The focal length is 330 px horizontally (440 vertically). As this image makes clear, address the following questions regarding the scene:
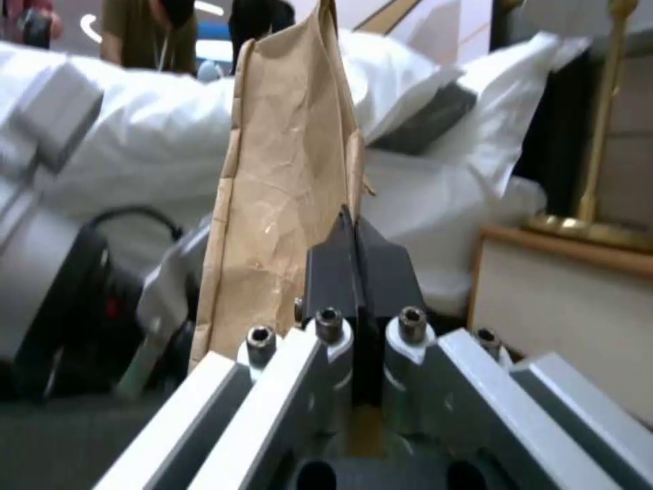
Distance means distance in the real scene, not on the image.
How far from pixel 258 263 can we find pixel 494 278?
0.575 m

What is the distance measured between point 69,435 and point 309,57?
516 millimetres

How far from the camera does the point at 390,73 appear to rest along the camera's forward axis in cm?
61.8

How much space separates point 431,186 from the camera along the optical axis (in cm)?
65.0

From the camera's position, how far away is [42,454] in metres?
0.443

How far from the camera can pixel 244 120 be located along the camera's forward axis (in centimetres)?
20.2

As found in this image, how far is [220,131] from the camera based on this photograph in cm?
44.9

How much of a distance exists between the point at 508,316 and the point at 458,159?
0.270 m

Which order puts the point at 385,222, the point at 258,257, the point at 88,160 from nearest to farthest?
the point at 258,257 < the point at 88,160 < the point at 385,222

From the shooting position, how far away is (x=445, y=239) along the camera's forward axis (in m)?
0.653

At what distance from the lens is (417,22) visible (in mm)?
1234

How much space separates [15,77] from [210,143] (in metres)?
0.210

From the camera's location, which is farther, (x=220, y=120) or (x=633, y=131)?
(x=633, y=131)

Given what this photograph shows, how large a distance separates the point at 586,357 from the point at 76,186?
0.711 m

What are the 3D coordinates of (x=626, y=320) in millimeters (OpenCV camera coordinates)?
(396, 77, 437)

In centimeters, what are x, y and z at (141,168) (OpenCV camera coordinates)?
(-24.0, -7.2, 41.9)

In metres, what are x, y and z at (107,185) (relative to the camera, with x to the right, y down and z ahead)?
(-0.279, -0.055, 0.411)

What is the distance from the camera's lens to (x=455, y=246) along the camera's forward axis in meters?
0.663

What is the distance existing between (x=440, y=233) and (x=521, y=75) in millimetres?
376

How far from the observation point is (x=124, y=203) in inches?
16.95

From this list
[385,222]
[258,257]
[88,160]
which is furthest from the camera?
[385,222]

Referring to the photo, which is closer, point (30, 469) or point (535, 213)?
point (30, 469)

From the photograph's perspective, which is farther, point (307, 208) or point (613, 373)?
point (613, 373)
